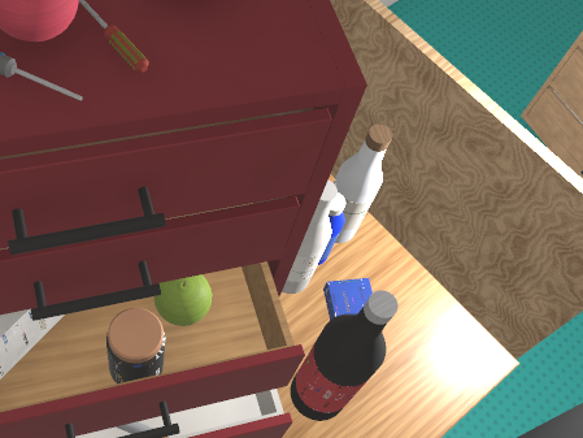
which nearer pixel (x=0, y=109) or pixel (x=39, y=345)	pixel (x=0, y=109)
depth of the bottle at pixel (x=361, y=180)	987 millimeters
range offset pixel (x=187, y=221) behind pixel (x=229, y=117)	103 millimeters
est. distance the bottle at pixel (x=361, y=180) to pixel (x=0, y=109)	568 millimeters
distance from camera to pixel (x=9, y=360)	767 millimeters
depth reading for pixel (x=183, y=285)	805 millimeters
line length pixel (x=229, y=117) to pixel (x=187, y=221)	137 millimeters
